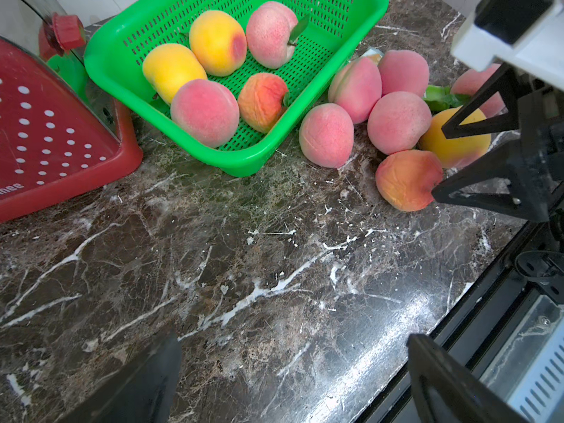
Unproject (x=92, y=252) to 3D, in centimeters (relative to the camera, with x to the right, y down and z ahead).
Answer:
(-23.5, 4.8, 30.6)

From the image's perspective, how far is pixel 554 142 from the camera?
0.153 metres

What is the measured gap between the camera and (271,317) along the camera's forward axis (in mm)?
283

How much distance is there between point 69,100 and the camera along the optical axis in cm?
23.7

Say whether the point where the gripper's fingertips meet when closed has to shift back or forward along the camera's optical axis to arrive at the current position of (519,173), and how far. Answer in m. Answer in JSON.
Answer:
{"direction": "forward", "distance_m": 0.065}

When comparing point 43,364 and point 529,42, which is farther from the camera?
point 43,364

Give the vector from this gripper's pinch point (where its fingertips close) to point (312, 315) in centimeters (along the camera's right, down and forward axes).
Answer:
(3.2, 6.7, 18.8)

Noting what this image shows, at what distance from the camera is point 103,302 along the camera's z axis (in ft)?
0.941

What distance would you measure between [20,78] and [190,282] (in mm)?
230

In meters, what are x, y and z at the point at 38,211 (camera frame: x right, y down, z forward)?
(-0.317, 0.000, 0.323)

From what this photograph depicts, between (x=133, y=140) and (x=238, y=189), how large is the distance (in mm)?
150

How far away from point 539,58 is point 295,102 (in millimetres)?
197

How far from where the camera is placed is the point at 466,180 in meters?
0.194

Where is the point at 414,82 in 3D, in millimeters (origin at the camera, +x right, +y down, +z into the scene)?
(187, -170, 326)

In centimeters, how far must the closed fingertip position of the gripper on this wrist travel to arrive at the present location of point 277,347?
20.1

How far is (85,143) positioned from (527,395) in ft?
1.825

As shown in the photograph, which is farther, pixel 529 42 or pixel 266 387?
pixel 266 387

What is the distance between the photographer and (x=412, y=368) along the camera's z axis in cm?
9.0

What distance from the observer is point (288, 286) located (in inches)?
11.59

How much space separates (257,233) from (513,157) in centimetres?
25.7

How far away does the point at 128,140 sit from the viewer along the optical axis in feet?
1.044

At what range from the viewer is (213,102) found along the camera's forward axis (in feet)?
0.925

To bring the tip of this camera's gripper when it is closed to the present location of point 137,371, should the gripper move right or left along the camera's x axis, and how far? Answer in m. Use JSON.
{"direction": "left", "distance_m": 0.048}

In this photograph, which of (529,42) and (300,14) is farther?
(300,14)

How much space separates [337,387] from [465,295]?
195 mm

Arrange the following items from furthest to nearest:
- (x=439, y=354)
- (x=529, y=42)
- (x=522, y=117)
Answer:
(x=522, y=117), (x=529, y=42), (x=439, y=354)

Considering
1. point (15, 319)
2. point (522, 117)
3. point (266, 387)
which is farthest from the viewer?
point (15, 319)
